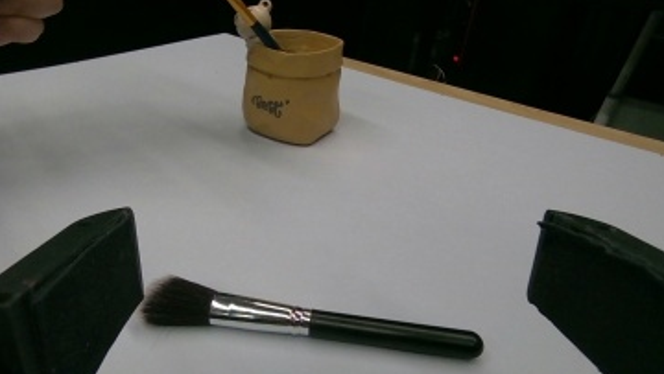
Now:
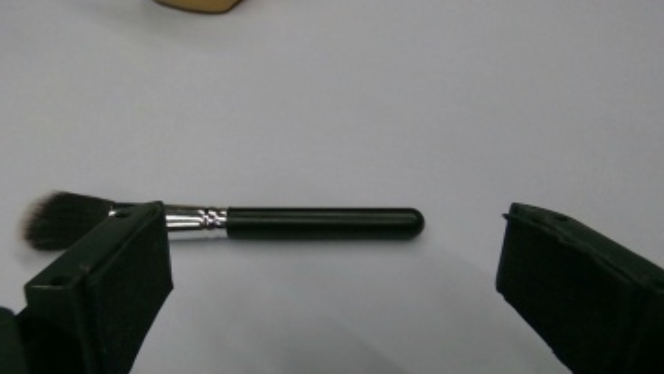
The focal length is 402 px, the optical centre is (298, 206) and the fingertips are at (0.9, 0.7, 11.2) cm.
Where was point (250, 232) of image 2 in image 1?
[328, 333]
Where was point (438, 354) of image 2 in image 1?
out of view
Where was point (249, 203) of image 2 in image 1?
[331, 308]
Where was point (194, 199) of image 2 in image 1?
[283, 298]
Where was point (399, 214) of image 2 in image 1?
[461, 335]
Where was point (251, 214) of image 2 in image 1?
[332, 318]
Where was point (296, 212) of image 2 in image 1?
[370, 321]
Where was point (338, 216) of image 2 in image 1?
[407, 329]
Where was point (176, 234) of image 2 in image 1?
[264, 326]
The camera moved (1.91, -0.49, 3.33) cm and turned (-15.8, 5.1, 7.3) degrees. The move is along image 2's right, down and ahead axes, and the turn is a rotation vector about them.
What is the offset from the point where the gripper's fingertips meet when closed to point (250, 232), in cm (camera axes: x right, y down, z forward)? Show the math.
Match in image 1: (328, 333)
Lens distortion: small
Corrected for the turn = (328, 333) rotated by (15.8, -5.1, -7.3) degrees = (300, 216)
Shift in x = 300 - 250 = 50 px
Pixels from centre = 300 - 298 = 2 px
Depth = (focal length * move right - pixels from centre * move ahead) / shift = (402 * 1.91 - 2 * 3.33) / 50 = (767.82 - 6.66) / 50 = 761.16 / 50 = 15.2 cm
Right of the camera = (x - centre x) * depth / focal length = (250 - 298) * 15.2 / 402 = -1.8 cm
Down from the camera = (y - centre y) * depth / focal length = (232 - 206) * 15.2 / 402 = 1.0 cm
From the fingertips = (right, down, depth) - fingertips = (-1.8, 1.0, 15.2) - (0.9, 0.7, 11.2) = (-2.7, 0.3, 4.0) cm
Between the fingers? no
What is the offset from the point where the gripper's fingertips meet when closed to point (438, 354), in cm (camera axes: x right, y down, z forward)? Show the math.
Match in image 1: out of view, so can't triangulate
Depth by eye: about 12.7 cm
Right of the camera = (x - centre x) * depth / focal length = (438 - 298) * 12.7 / 402 = 4.4 cm
Down from the camera = (y - centre y) * depth / focal length = (354 - 206) * 12.7 / 402 = 4.7 cm
From the fingertips = (right, down, depth) - fingertips = (4.4, 4.7, 12.7) - (0.9, 0.7, 11.2) = (3.5, 4.0, 1.5) cm
Between the fingers? no
